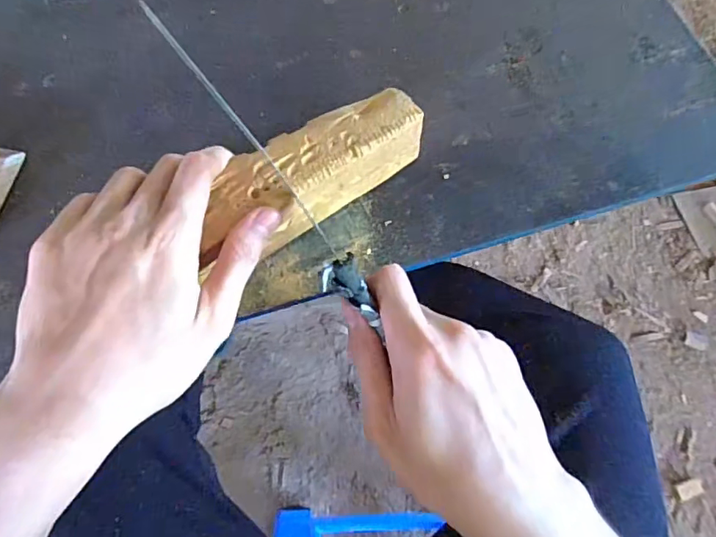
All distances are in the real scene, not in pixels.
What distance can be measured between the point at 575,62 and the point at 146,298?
31.2cm

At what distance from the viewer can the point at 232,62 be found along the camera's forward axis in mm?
349

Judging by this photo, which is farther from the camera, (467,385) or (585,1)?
(585,1)

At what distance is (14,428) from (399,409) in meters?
0.163

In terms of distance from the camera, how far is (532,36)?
0.352 meters

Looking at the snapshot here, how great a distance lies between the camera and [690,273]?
1079mm

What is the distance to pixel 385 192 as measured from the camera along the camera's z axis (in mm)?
319

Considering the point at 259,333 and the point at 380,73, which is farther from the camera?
the point at 259,333

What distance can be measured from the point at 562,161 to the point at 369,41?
16.2 cm

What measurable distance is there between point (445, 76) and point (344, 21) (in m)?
0.091

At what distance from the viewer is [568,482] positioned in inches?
10.43

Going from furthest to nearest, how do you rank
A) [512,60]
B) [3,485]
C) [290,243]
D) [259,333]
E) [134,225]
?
[259,333] > [512,60] > [290,243] > [134,225] > [3,485]

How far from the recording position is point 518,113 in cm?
33.6

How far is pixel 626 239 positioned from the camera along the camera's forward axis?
1.102 meters

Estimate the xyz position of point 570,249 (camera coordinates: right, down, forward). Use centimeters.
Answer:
(44.8, -4.5, 109.9)

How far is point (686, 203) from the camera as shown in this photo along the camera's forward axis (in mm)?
1117

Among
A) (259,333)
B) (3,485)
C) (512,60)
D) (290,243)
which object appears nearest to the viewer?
(3,485)

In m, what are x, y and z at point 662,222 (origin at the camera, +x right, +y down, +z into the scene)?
(0.652, -0.102, 1.114)

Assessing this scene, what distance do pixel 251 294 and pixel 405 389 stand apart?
10.9cm

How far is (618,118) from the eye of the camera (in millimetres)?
329

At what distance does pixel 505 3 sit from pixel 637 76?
10.6 centimetres

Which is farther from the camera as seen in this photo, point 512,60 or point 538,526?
point 512,60

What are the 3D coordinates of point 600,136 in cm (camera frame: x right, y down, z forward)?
(15.5, -8.6, 32.5)
